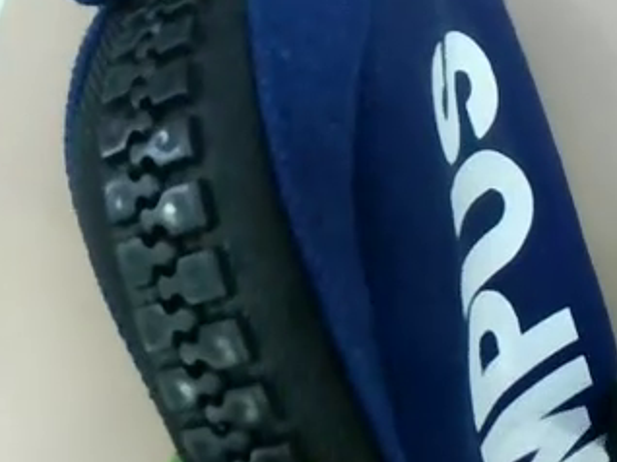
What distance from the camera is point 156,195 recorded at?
0.274 feet

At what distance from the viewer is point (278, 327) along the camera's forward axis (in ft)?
0.273

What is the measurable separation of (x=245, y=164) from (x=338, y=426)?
34 mm

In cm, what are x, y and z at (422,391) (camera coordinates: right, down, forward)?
(1.5, 2.2, 9.2)

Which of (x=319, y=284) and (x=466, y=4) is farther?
(x=466, y=4)

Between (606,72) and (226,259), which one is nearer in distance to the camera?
(226,259)

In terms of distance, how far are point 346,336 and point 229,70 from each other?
0.035 m

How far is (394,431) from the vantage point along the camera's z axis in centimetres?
8.8

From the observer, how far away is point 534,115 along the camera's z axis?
0.409 feet

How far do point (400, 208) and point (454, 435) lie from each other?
3.3cm

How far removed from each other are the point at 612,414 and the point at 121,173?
10.6 cm

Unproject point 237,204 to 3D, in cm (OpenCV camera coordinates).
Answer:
(-0.8, -0.3, 8.2)

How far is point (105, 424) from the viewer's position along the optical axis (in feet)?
0.714

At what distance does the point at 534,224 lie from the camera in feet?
0.413

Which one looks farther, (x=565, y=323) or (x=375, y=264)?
(x=565, y=323)

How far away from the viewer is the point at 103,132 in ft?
0.283

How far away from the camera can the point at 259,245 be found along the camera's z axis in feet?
0.269

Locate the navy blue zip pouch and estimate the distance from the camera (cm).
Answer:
(408,268), 9.3 cm
